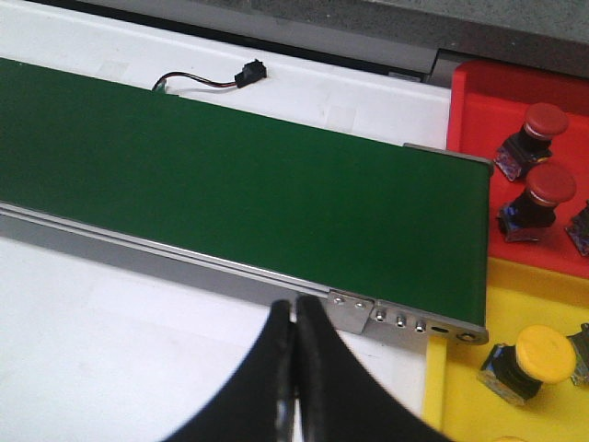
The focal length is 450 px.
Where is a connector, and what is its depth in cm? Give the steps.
Location: (252, 73)
Edge pixels: (235, 81), (264, 66)
Size in pixels = √((264 - 235)² + (81 - 66)²) = 33 px
Physical size ≈ 4.0 cm
Distance from the camera = focal length · physical size / size in pixels = 450 · 4.0 / 33 = 54.5 cm
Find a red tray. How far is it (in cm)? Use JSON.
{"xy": [493, 94], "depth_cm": 53.1}
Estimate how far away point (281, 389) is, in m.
0.076
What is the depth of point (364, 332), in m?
0.381
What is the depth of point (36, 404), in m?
0.343
